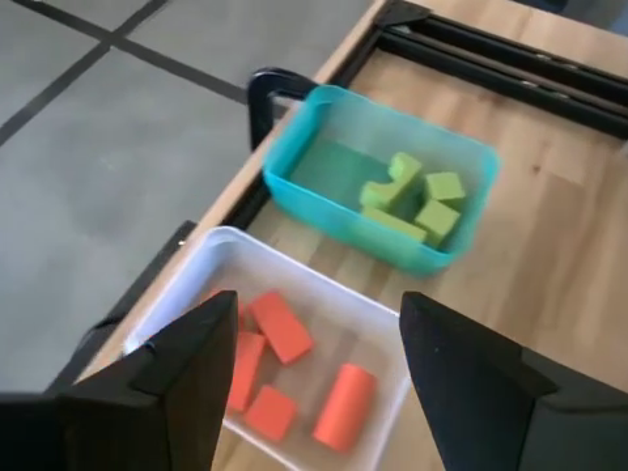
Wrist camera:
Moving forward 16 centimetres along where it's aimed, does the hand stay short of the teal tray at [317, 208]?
yes
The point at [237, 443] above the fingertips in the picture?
no
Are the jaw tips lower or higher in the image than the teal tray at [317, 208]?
lower
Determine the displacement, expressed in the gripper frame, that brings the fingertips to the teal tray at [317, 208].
right 1.4 centimetres, down 4.7 centimetres and forward 26.5 centimetres
